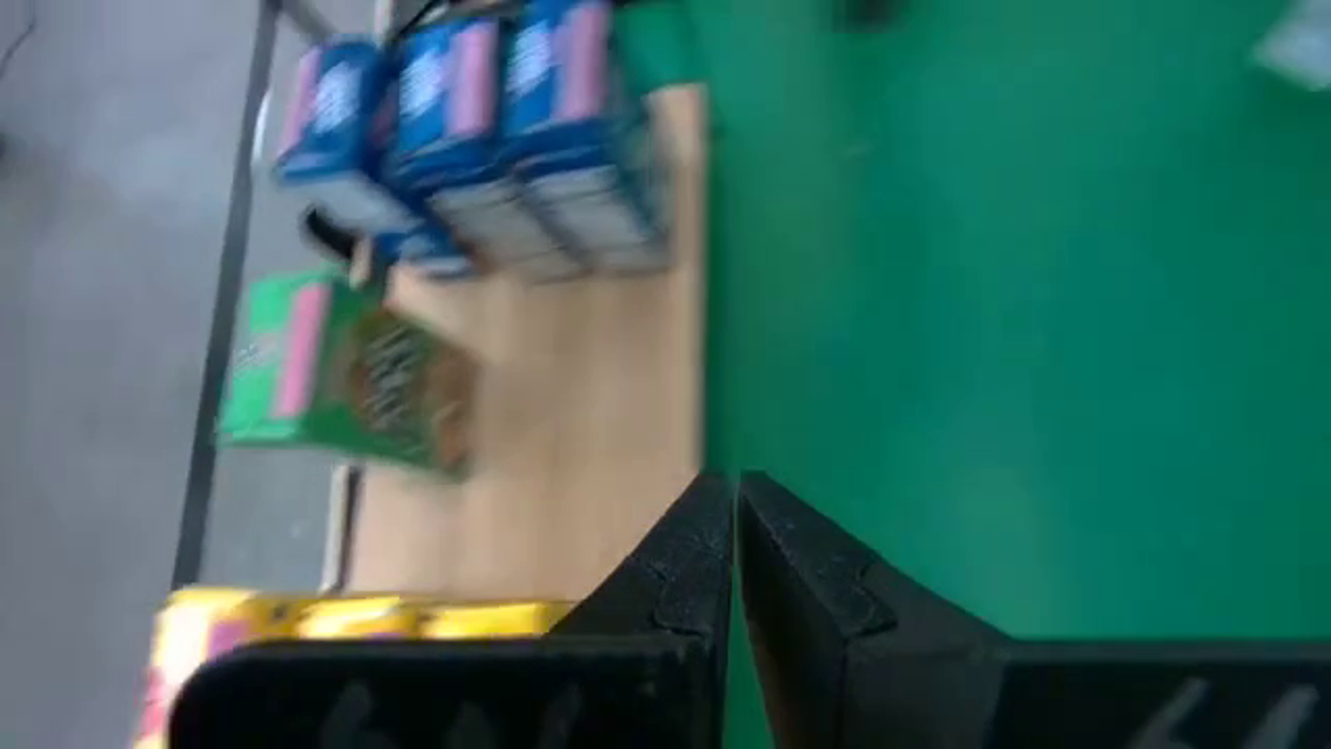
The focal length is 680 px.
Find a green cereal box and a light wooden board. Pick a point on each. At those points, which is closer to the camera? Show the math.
Green cereal box: pixel (354, 383), depth ≈ 29.0 cm
Light wooden board: pixel (585, 344), depth ≈ 37.4 cm
Comparison: 29.0 < 37.4
Closer: green cereal box
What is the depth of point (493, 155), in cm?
27.8
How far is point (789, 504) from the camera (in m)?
0.090
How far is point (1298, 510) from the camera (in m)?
0.308
